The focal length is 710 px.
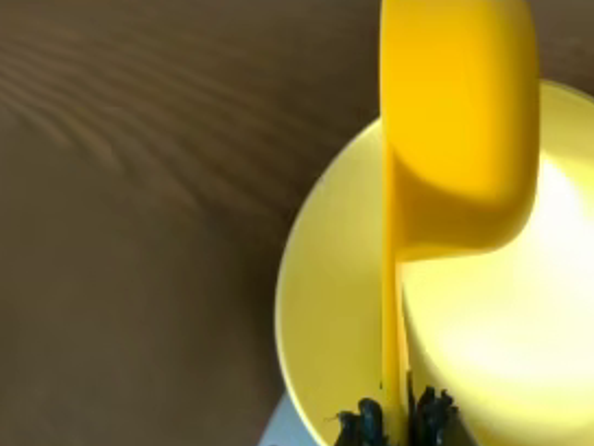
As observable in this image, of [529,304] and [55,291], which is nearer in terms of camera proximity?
[529,304]

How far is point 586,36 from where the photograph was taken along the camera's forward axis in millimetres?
283

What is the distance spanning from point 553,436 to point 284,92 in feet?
0.775

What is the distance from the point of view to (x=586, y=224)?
20.1 centimetres

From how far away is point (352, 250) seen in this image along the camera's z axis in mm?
234

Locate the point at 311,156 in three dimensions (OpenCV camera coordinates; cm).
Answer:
(0.8, -3.3, 34.9)

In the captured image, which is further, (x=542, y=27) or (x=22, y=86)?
(x=22, y=86)

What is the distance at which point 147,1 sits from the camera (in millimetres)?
488

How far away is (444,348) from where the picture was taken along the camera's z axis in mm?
227

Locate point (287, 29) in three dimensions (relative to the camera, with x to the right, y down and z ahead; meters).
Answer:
(-0.004, -0.107, 0.394)

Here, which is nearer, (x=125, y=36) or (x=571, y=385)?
(x=571, y=385)

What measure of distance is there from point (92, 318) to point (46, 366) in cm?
3.9

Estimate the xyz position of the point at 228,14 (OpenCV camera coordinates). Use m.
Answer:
(-0.039, -0.125, 0.430)

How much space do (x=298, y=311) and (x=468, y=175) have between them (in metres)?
0.115

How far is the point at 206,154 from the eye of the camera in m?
0.396

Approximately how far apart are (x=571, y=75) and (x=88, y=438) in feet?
0.946

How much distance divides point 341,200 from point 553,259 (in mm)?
69

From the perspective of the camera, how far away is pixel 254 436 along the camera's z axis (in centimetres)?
31.1

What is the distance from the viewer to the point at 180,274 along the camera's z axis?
374 millimetres

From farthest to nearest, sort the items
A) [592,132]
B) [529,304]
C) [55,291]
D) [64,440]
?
1. [55,291]
2. [64,440]
3. [529,304]
4. [592,132]

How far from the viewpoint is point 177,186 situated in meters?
0.399

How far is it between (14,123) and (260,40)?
219 millimetres

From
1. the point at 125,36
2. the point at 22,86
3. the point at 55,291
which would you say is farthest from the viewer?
the point at 22,86
